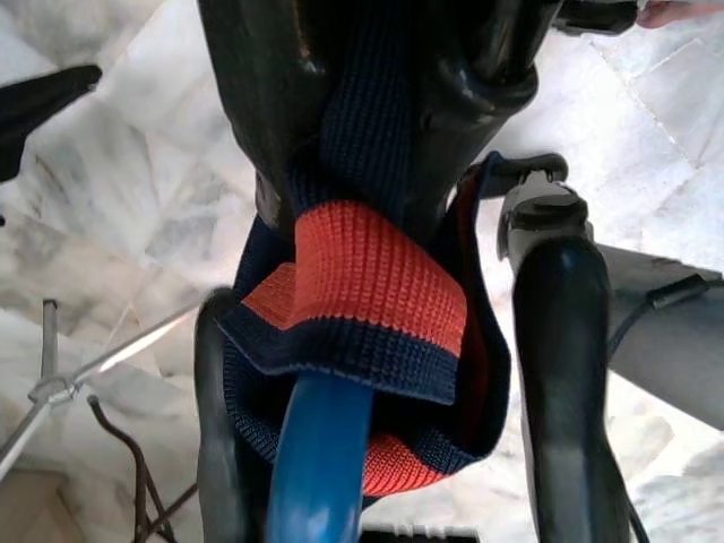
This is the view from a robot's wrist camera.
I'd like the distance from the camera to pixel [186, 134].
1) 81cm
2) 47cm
1
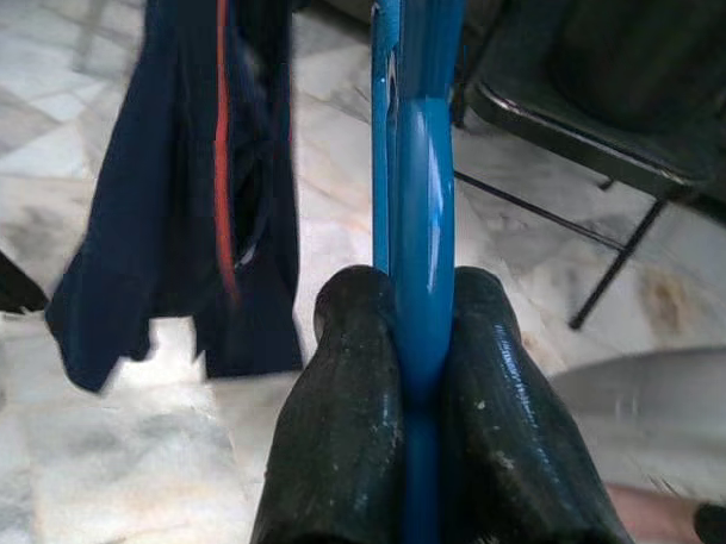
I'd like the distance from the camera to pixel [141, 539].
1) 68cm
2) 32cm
1
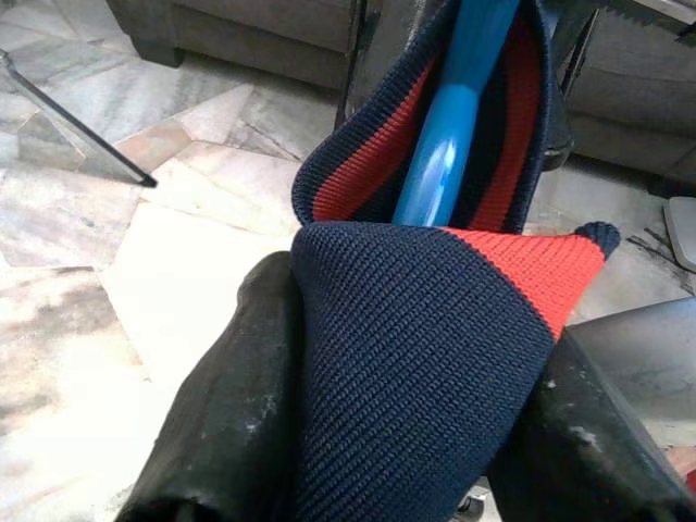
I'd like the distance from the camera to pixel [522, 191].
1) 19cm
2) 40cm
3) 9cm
3
